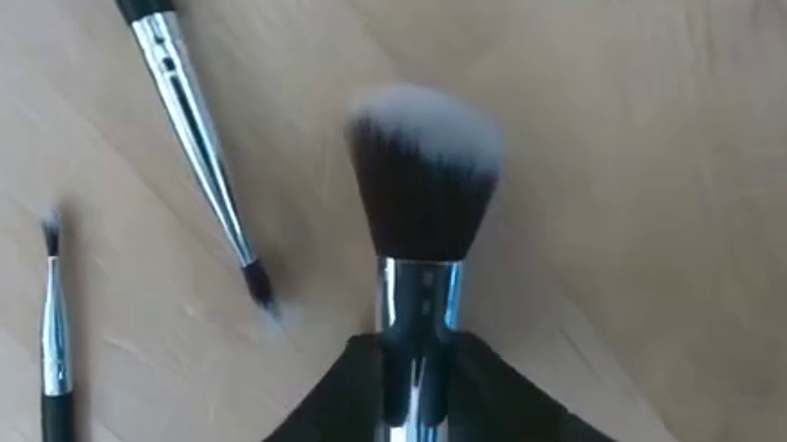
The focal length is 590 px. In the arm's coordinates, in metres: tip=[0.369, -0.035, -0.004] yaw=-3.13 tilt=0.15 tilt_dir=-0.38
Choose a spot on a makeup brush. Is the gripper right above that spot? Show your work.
Makeup brush: at (423, 139)
Going straight down, the gripper lands at: (414, 375)
Offset right in the image ≈ 0.001 m
Offset up in the image ≈ 0.044 m
Image right, in the arm's axes = (cos(yaw), sin(yaw)) = (cos(-3.13), sin(-3.13)) = (-1.000, -0.012)
Image up, in the arm's axes = (-sin(yaw), cos(yaw)) = (0.012, -1.000)
Move = offset right × image right + offset up × image up = 0.001 × (-1.000, -0.012) + 0.044 × (0.012, -1.000) = (0.000, -0.044) m
Goal = tip + move = (0.369, -0.035) + (0.000, -0.044) = (0.369, -0.079) m
Length of the move = √(0.000² + (-0.044)²) = 0.044 m
Lined up (within 0.02 m)? 0.044 ≥ 0.02, so no
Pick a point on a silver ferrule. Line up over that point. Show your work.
Silver ferrule: at (157, 31)
Going straight down, the gripper lands at: (414, 375)
Offset right in the image ≈ -0.036 m
Offset up in the image ≈ 0.058 m
Image right, in the arm's axes = (cos(yaw), sin(yaw)) = (cos(-3.13), sin(-3.13)) = (-1.000, -0.012)
Image up, in the arm's axes = (-sin(yaw), cos(yaw)) = (0.012, -1.000)
Move = offset right × image right + offset up × image up = -0.036 × (-1.000, -0.012) + 0.058 × (0.012, -1.000) = (0.037, -0.058) m
Goal = tip + move = (0.369, -0.035) + (0.037, -0.058) = (0.406, -0.093) m
Length of the move = √(0.037² + (-0.058)²) = 0.069 m
Lined up already (within 0.02 m)? 0.069 ≥ 0.02, so no
